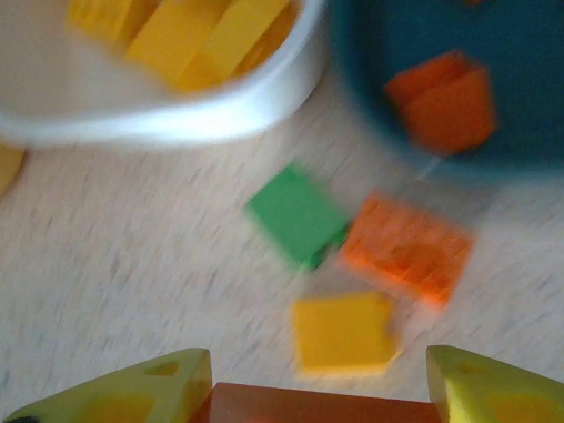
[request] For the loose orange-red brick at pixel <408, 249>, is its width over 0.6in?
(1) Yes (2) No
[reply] (1)
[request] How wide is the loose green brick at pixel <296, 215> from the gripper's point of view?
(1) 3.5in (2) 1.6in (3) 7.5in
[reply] (2)
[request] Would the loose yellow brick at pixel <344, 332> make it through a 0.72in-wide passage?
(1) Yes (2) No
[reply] (2)
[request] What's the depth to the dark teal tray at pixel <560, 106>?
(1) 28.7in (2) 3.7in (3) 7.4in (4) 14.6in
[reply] (3)
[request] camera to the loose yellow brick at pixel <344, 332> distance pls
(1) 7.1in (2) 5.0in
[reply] (1)
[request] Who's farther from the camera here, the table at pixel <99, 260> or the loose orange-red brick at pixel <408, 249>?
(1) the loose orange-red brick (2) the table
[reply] (2)
